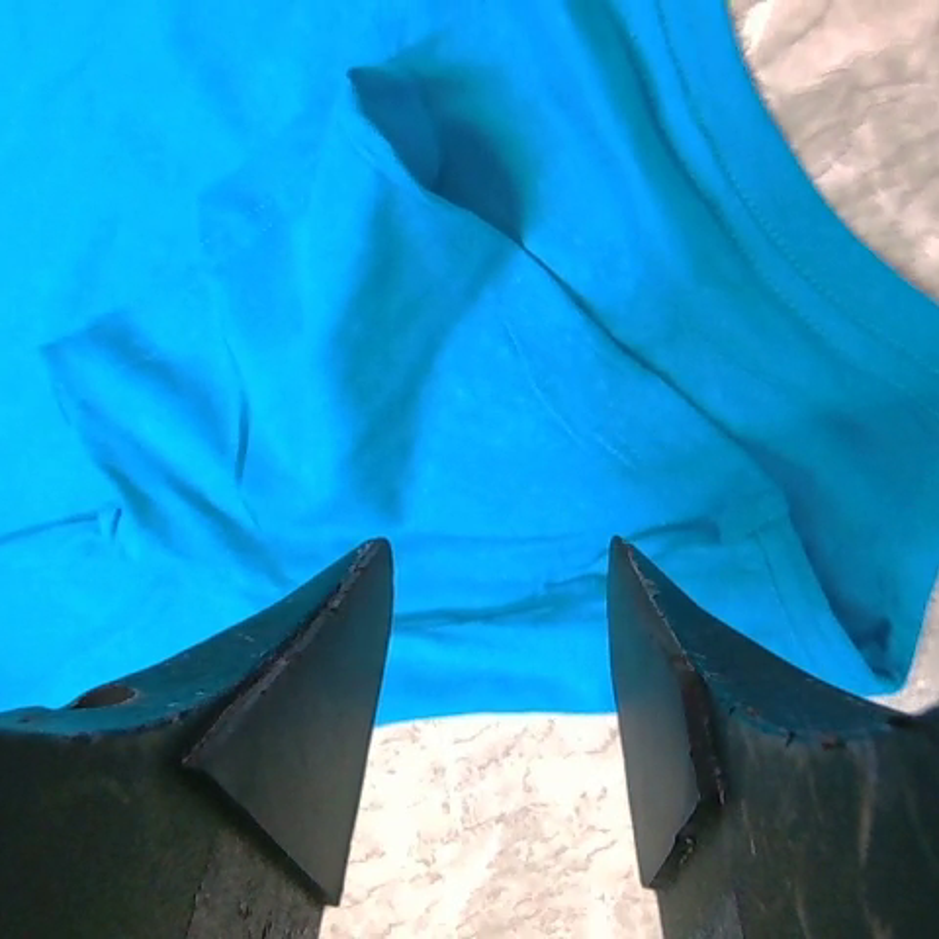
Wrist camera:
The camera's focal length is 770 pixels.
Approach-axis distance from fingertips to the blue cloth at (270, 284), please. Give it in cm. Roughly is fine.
11 cm

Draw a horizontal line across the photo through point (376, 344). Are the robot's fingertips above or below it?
below

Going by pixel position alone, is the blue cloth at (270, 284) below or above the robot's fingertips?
above

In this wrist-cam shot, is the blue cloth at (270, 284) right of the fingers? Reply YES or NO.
NO

